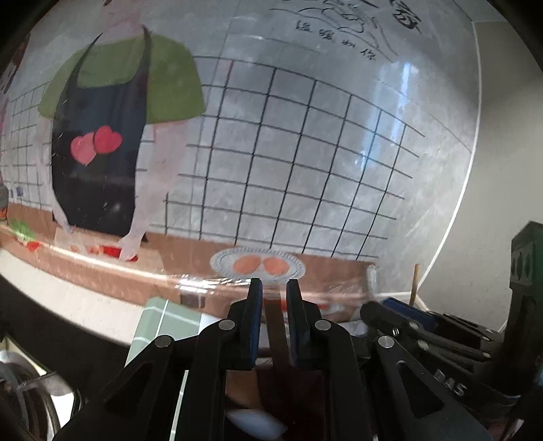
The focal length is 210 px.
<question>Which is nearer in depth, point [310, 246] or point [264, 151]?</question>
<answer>point [264, 151]</answer>
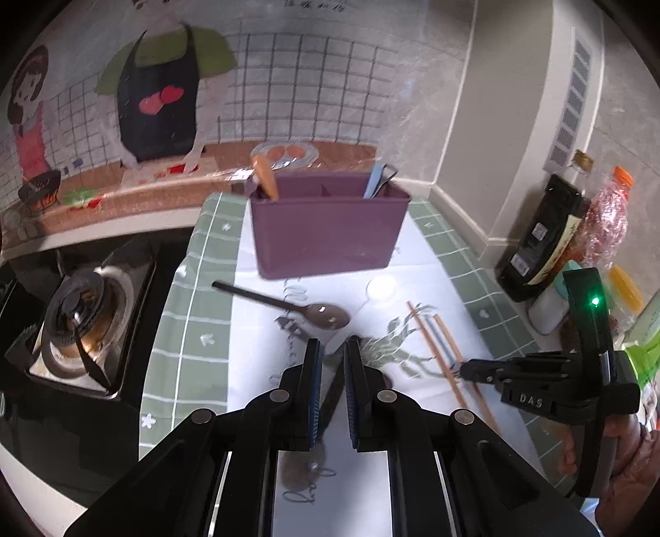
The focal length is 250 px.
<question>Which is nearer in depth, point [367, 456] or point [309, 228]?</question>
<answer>point [367, 456]</answer>
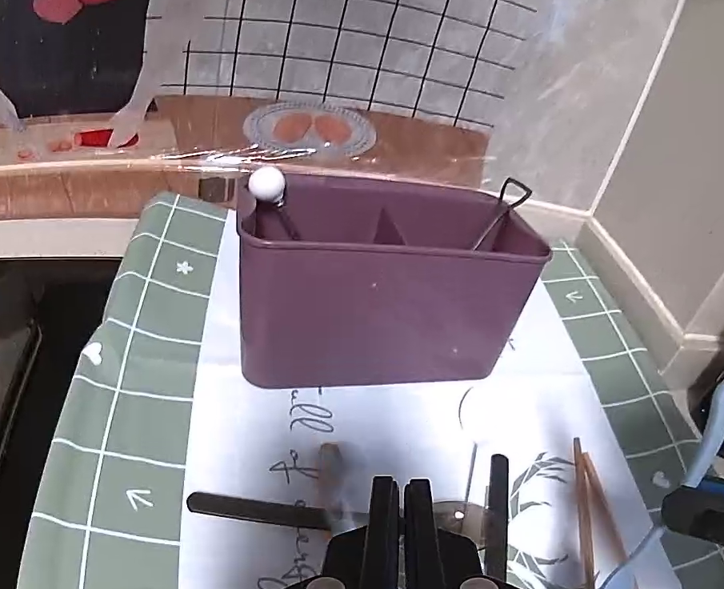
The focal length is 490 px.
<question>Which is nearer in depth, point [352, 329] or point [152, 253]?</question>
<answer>point [352, 329]</answer>
